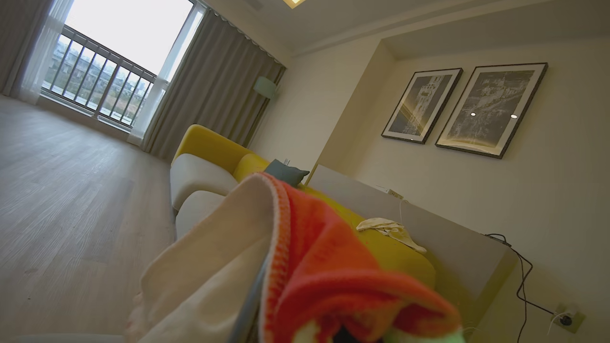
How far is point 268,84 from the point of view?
3320 millimetres

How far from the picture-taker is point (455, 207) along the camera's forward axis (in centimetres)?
137.8

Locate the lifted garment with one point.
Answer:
(305, 276)

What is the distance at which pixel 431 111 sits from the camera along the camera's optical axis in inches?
68.15

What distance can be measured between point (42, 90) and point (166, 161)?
1.44 m

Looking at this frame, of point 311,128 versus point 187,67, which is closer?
point 311,128

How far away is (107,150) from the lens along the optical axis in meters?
2.27

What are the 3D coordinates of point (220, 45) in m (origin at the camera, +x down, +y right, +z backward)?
(-1.627, -1.090, -3.040)

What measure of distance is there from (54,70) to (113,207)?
2338 millimetres

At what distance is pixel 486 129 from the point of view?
140.6 centimetres

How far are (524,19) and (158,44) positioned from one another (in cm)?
352.8

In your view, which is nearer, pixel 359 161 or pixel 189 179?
pixel 189 179

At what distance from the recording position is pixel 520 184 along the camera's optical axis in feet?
3.89

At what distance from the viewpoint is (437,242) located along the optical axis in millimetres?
1052

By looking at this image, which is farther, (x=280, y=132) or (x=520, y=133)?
(x=280, y=132)

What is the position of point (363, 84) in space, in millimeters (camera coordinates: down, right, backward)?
(-786, 533, -2125)

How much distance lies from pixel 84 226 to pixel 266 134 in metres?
2.29

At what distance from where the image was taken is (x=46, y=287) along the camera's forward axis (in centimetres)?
74.5
